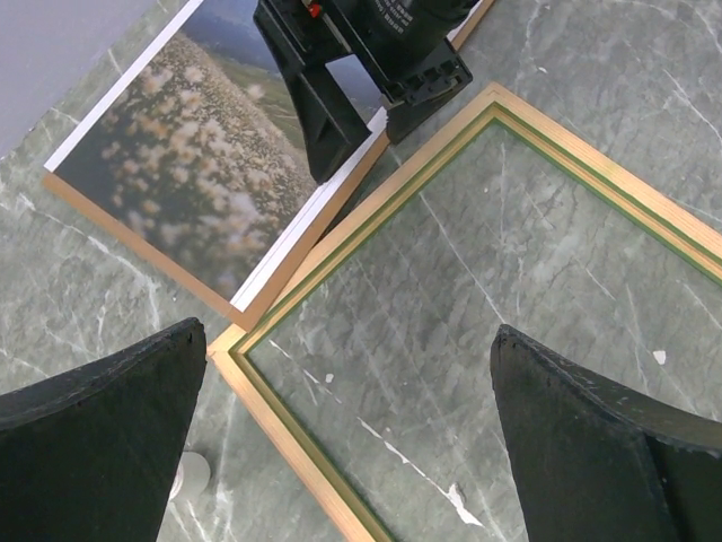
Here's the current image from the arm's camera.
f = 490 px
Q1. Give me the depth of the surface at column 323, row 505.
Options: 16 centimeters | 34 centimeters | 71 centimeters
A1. 34 centimeters

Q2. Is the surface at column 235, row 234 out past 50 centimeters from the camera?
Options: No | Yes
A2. No

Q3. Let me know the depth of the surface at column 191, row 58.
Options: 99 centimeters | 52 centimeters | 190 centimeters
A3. 52 centimeters

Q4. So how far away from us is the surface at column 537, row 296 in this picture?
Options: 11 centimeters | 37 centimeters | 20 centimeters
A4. 37 centimeters

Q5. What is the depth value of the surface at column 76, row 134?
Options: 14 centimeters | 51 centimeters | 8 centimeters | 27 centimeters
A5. 51 centimeters

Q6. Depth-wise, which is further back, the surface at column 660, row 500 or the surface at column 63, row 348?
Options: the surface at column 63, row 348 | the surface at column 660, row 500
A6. the surface at column 63, row 348

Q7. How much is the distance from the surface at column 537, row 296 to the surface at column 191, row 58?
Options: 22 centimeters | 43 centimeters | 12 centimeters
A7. 43 centimeters

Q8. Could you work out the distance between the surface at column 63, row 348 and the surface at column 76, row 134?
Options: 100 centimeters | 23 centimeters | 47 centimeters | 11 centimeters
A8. 23 centimeters

